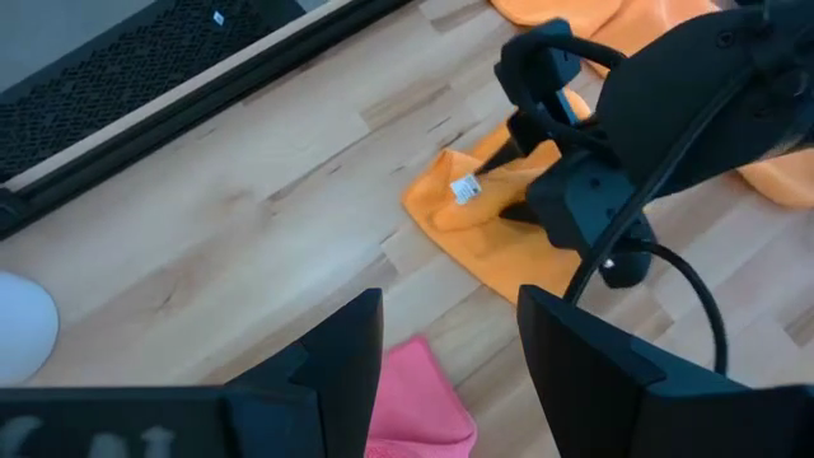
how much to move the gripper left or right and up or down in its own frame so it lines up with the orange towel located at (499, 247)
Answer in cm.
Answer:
You'd move 7 cm to the right and 8 cm down.
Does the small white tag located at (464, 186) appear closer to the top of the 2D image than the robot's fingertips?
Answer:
Yes.
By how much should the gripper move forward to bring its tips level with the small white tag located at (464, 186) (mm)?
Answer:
252 mm.
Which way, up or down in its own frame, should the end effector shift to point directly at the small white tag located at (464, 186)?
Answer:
It's down in the gripper's frame.
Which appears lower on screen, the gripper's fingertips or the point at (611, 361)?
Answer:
In the photo, the point at (611, 361) appears lower than the gripper's fingertips.
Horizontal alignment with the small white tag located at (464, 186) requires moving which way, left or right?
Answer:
From what I can see, right.
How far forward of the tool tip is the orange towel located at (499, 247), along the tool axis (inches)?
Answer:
Looks like 10 in.
